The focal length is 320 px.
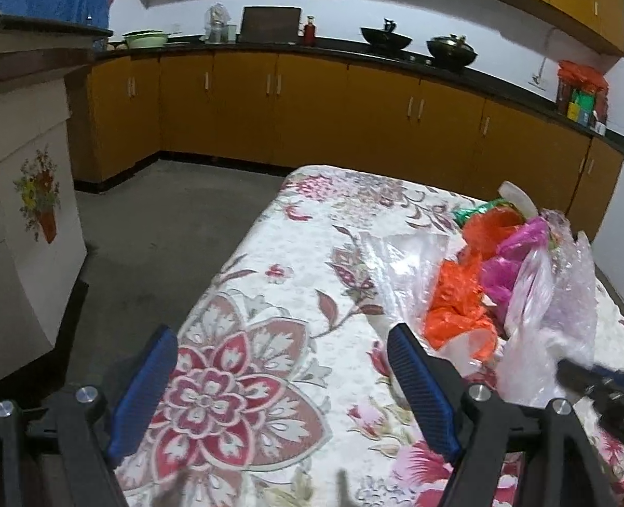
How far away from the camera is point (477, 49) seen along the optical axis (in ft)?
5.261

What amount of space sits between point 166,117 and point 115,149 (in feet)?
1.409

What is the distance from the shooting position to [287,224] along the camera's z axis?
1.220 feet

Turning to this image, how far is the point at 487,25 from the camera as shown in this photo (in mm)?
1487

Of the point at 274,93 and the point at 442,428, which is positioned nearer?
the point at 442,428

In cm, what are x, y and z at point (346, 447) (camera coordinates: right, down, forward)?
(2.3, 11.5, 16.4)

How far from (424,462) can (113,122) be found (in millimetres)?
1790

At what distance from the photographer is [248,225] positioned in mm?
1323

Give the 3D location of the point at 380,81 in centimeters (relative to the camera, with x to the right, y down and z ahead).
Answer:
(36.3, -86.2, 141.7)

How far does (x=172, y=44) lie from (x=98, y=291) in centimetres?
167.1

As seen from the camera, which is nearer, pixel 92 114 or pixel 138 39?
pixel 92 114

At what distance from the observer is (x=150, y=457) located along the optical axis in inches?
5.36

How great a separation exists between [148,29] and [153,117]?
1061mm

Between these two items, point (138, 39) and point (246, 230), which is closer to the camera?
point (246, 230)

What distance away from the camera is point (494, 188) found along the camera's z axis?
1589mm

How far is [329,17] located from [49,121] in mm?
1880

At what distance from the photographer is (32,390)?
518mm

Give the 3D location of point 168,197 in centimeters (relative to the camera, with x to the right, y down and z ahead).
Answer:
(-70.8, -27.7, 145.8)

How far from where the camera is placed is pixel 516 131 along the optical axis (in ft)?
4.548

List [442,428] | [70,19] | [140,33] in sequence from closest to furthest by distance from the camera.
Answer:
1. [442,428]
2. [70,19]
3. [140,33]

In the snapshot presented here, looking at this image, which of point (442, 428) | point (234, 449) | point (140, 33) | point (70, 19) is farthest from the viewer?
point (140, 33)

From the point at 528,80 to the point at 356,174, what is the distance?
6.950 ft

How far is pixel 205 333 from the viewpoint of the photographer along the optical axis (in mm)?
221
